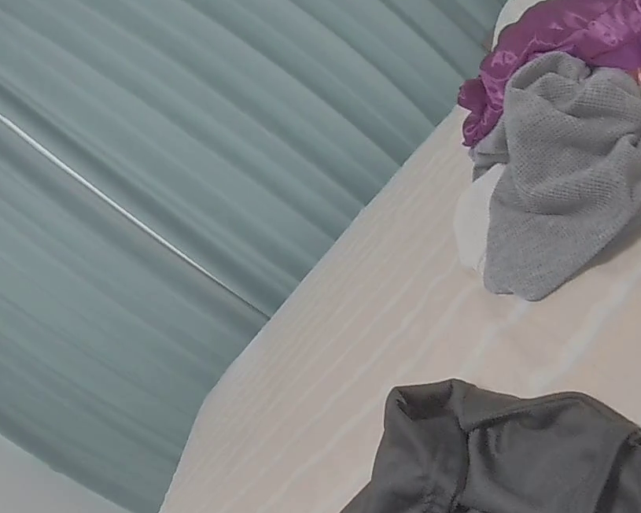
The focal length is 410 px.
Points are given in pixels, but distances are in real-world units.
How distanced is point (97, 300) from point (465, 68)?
68.06 inches

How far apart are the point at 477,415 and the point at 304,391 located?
0.377 metres

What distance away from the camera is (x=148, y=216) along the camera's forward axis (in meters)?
1.561

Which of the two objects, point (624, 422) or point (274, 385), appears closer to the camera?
point (624, 422)

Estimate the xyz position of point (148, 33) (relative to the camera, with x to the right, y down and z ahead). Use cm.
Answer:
(-62.6, -82.5, 138.5)

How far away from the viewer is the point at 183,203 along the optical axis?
154.7 centimetres

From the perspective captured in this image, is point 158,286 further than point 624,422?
Yes

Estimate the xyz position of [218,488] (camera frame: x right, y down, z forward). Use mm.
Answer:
(-181, 382, 608)

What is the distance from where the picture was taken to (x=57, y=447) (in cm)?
189.7

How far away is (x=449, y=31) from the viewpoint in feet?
4.512

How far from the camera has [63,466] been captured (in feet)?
6.364

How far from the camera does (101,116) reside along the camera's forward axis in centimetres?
146.2

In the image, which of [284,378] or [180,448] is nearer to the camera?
[284,378]

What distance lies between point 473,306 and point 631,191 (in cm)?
16.8

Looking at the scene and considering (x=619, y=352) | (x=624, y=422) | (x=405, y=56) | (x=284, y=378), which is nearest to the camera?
(x=624, y=422)

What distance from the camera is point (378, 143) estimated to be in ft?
4.847

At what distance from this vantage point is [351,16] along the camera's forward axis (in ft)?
4.481

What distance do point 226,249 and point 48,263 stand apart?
0.814 m

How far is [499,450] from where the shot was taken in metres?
0.202

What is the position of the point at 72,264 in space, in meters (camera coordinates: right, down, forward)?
(-1.055, 0.001, 1.617)

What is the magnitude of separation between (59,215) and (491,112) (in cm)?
170.5

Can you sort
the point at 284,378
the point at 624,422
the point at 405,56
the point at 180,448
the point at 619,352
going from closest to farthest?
the point at 624,422, the point at 619,352, the point at 284,378, the point at 405,56, the point at 180,448

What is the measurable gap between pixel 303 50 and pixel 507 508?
150.7 centimetres
